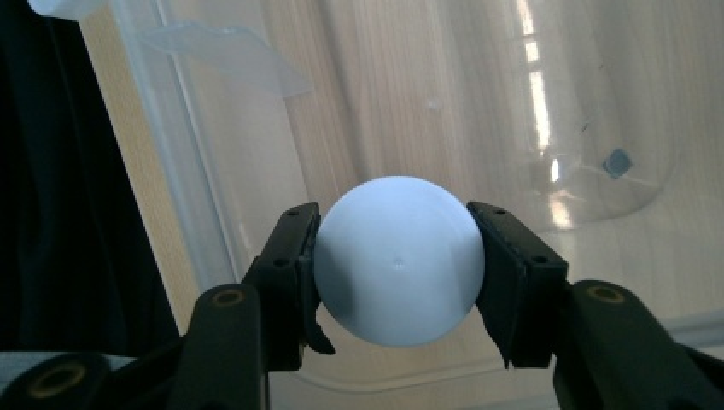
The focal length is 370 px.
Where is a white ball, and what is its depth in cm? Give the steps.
Position in the image: (398, 248)
Edge pixels: (399, 176), (399, 345)
Size in pixels = 345 - 176 = 169 px
Physical size ≈ 3.7 cm
Distance = focal length × physical size / size in pixels = 370 × 3.7 / 169 = 8.1 cm
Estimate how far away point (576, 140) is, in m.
0.173
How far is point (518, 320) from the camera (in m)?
0.070
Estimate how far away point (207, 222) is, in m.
0.189
